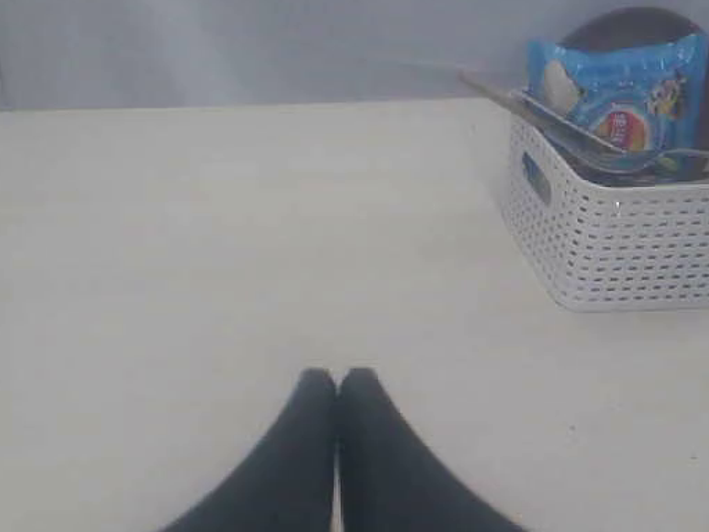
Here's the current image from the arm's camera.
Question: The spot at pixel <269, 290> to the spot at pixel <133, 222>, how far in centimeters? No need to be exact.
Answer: About 13 cm

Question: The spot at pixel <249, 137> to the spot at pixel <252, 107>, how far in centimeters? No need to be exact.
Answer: About 8 cm

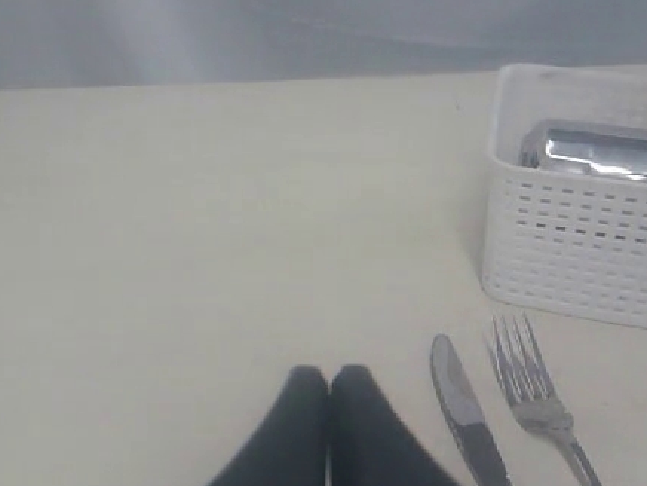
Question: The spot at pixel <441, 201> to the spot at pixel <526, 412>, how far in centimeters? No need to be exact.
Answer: About 19 cm

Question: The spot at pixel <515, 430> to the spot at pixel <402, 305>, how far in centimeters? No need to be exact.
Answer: About 10 cm

